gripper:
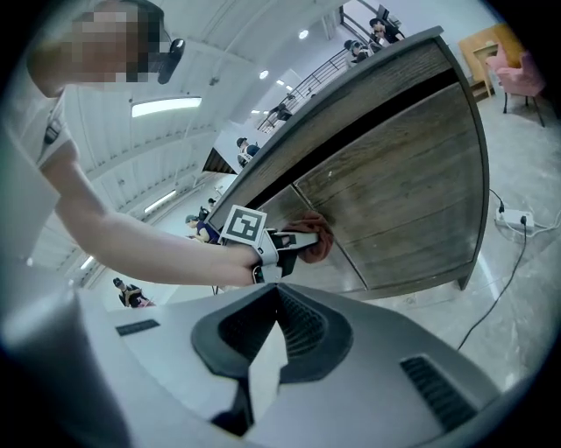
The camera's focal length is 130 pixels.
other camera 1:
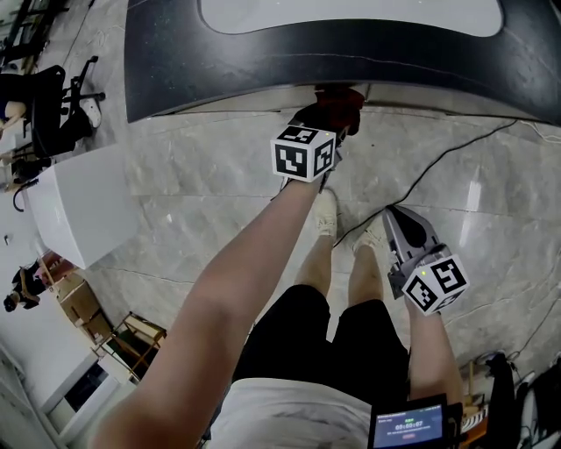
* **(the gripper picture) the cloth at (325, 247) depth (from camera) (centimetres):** 27
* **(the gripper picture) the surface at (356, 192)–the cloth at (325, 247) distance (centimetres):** 13
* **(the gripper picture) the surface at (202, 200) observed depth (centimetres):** 461
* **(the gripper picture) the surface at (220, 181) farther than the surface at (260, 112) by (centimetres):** 175
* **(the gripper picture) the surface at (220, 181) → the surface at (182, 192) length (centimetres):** 153
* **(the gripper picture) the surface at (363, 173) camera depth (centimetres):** 20
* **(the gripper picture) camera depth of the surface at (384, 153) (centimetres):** 17
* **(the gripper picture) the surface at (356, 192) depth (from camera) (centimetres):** 23
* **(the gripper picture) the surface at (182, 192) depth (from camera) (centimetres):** 420
